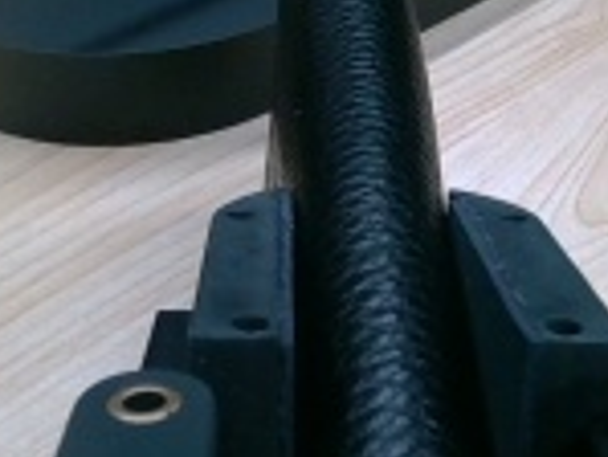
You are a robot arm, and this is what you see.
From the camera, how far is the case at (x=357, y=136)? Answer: The camera is separated from the case at (x=357, y=136) by 11.9 centimeters.
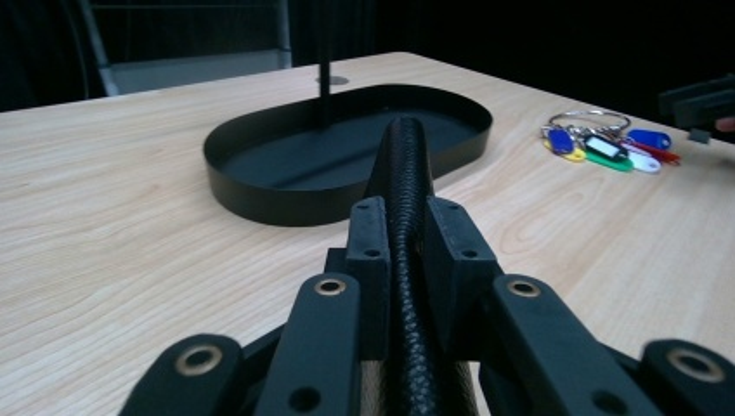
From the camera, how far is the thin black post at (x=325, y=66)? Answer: The camera is separated from the thin black post at (x=325, y=66) by 37.0 centimeters.
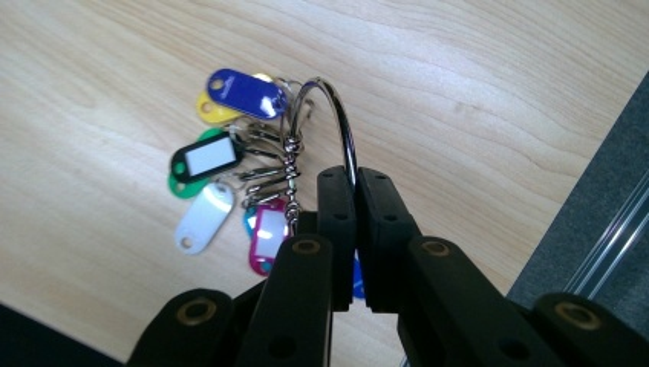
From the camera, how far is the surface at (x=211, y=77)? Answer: The camera is separated from the surface at (x=211, y=77) by 18.8 centimeters.
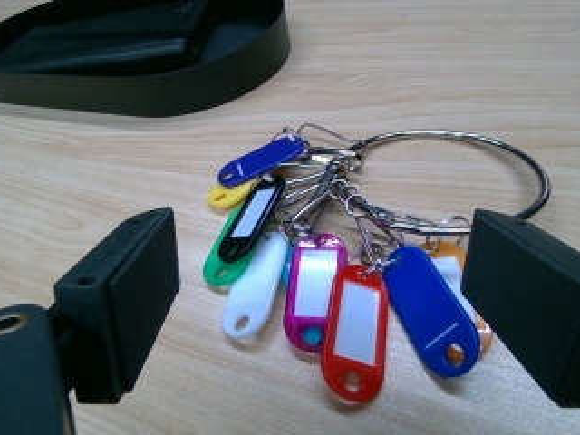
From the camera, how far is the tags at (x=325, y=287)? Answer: The camera is separated from the tags at (x=325, y=287) by 14.5 centimeters.
